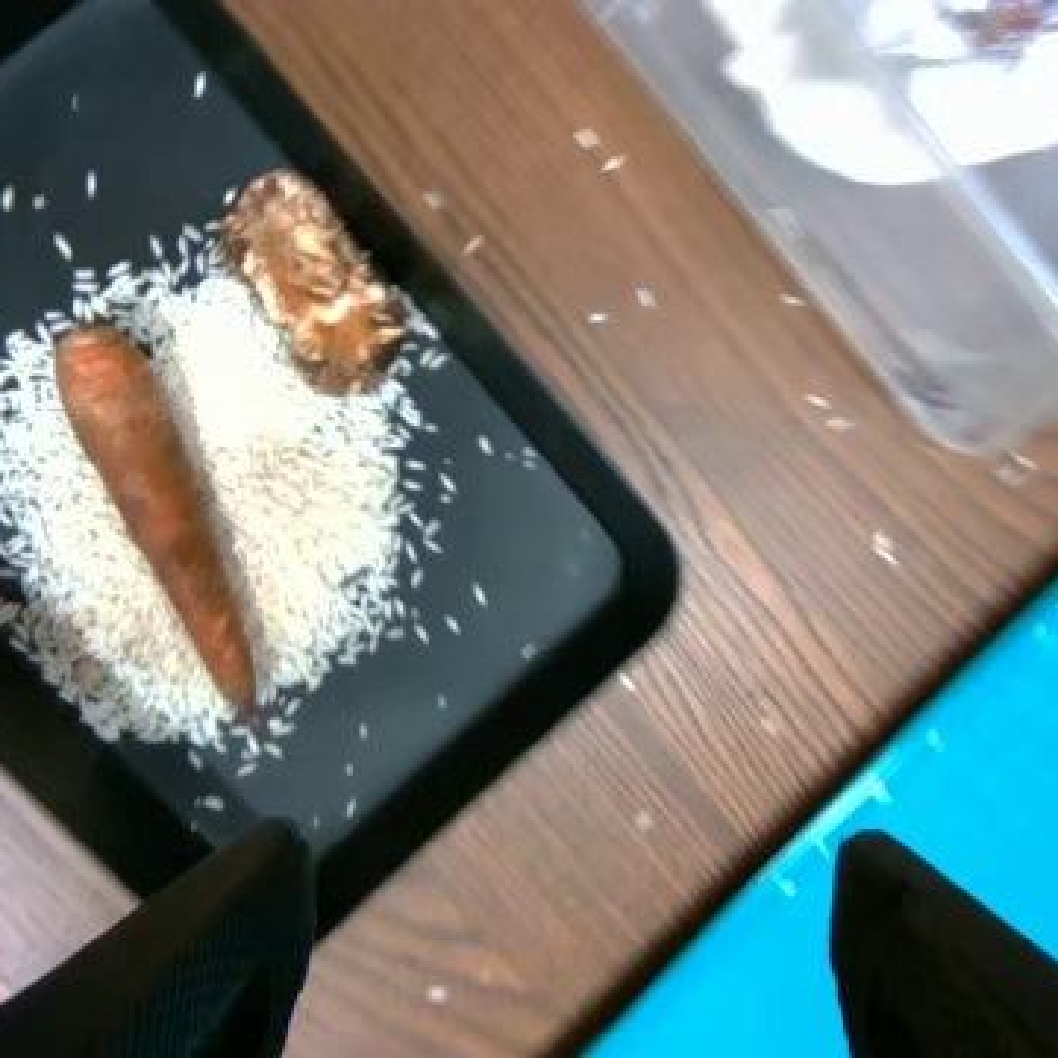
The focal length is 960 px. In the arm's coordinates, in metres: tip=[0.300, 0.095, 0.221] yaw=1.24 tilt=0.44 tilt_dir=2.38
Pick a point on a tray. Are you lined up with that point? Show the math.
Tray: pixel (133, 92)
Where the gripper would land: (441, 597)
Error right in the image ≈ -0.093 m
Error up in the image ≈ 0.157 m
Image right, in the arm's axes = (cos(yaw), sin(yaw)) = (cos(1.24), sin(1.24)) = (0.325, 0.946)
Image up, in the arm's axes = (-sin(yaw), cos(yaw)) = (-0.946, 0.325)
Move = error right * image right + error up * image up = -0.093 * (0.325, 0.946) + 0.157 * (-0.946, 0.325) = (-0.179, -0.037) m
Goal = tip + move = (0.300, 0.095) + (-0.179, -0.037) = (0.121, 0.058) m
Length of the move = sqrt((-0.179)^2 + (-0.037)^2) = 0.183 m
Lined up (within 0.02 m)? 0.183 >= 0.02, so no
